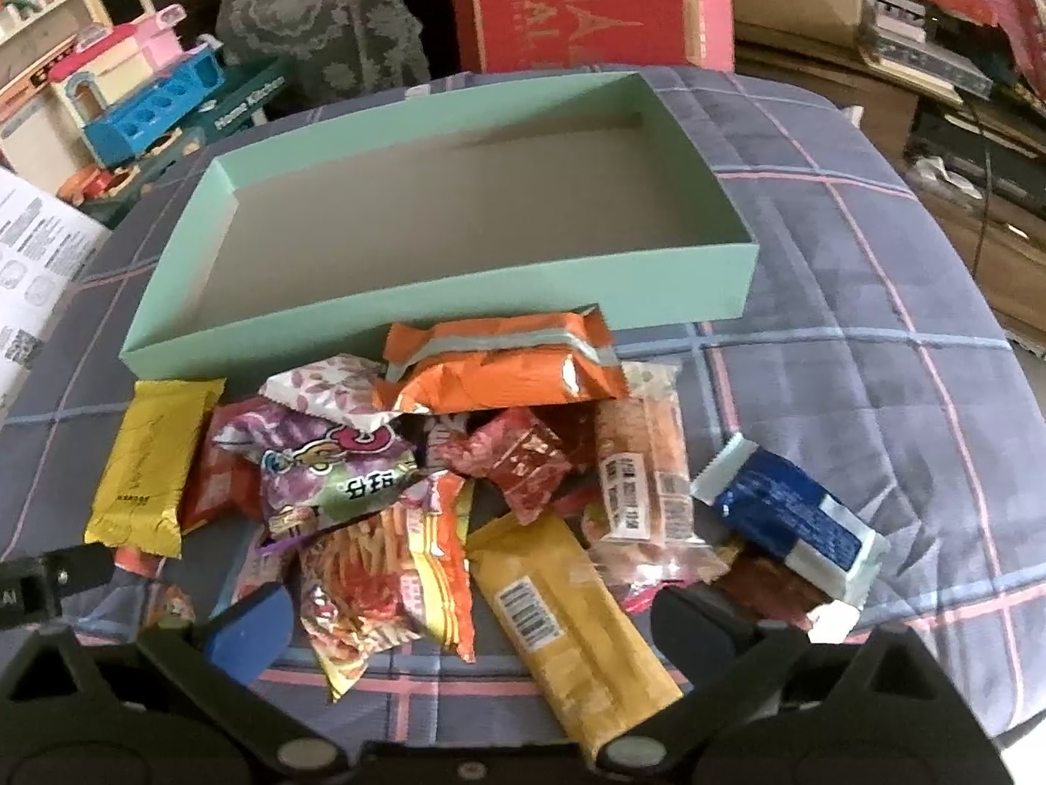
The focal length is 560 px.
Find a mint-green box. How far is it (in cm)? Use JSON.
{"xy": [545, 193], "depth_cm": 37.7}
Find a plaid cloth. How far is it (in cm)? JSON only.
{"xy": [867, 359], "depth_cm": 26.5}
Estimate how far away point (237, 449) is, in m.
0.255
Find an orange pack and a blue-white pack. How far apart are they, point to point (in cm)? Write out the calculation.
Orange pack: pixel (529, 359), depth ~ 24.9 cm
Blue-white pack: pixel (754, 489), depth ~ 22.9 cm
Difference in the image plane ~ 11.7 cm
Depth difference = 24.9 - 22.9 = 2.0 cm
Total distance = sqrt(difference in the image plane**2 + depth difference**2) = sqrt(11.7**2 + 2.0**2) = 11.9 cm
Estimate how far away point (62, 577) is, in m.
0.171
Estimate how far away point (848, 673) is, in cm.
6.0
